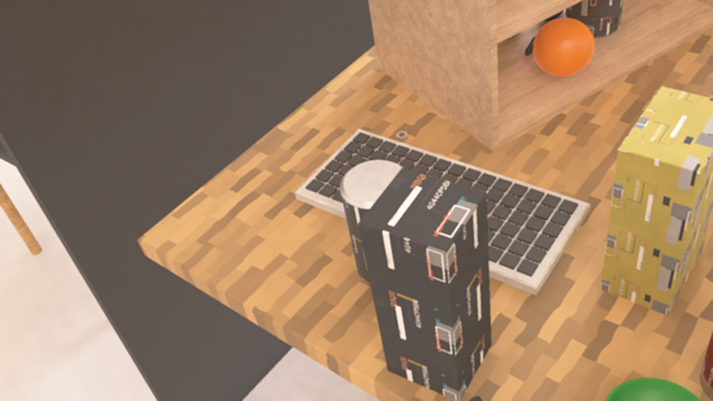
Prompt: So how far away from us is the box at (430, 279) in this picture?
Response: 55.3 cm

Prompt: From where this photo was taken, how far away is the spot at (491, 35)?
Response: 77.9 cm

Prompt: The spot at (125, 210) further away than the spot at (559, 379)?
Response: yep

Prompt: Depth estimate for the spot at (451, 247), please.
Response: 52.7 cm

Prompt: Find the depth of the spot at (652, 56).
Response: 96.6 cm

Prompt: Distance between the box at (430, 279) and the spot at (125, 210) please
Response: 68.9 cm

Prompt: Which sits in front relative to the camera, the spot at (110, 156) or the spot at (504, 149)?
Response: the spot at (504, 149)

